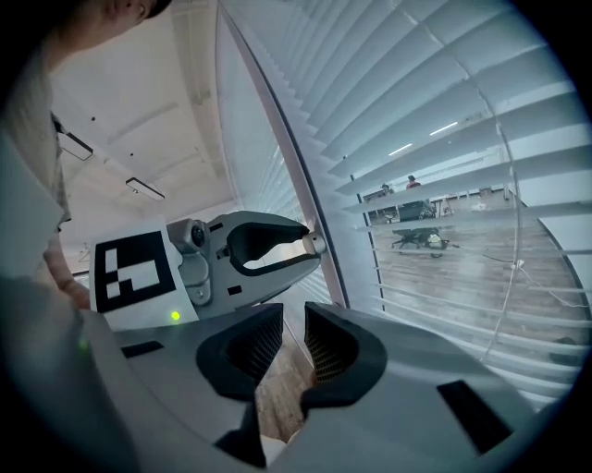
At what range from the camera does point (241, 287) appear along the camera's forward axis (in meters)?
0.125

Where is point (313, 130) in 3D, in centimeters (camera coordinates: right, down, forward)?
(2.4, -13.8, 16.0)

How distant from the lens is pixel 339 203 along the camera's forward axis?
0.173 m

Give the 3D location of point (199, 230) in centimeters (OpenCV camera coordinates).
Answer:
(-10.2, -0.4, 13.3)

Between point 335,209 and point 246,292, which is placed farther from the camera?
point 335,209

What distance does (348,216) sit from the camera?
0.174 m

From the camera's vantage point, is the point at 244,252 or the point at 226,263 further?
the point at 244,252

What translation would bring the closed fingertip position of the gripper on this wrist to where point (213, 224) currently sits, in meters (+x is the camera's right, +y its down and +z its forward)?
(-0.093, -0.065, 0.050)

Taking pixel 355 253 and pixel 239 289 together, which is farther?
pixel 355 253

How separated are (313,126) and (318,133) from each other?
0.015m

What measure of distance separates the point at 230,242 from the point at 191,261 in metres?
0.054

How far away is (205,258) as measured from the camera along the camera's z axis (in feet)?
0.402

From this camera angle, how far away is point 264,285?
134 mm

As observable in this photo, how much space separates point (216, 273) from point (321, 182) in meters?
0.163

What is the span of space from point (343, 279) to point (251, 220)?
14.3cm

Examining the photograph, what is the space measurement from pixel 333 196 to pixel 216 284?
16.7 centimetres

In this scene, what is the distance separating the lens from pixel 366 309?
6.81 inches

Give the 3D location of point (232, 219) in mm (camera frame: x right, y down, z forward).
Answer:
(-79, -19, 167)

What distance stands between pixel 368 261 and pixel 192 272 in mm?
205

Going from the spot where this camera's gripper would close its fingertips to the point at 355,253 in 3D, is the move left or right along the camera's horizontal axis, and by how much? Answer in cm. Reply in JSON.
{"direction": "right", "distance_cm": 8.7}

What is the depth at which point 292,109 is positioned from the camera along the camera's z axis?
0.168 meters

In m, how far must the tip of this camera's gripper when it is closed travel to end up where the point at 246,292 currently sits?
0.043

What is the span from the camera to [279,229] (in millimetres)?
183

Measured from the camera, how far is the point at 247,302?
11.9 cm
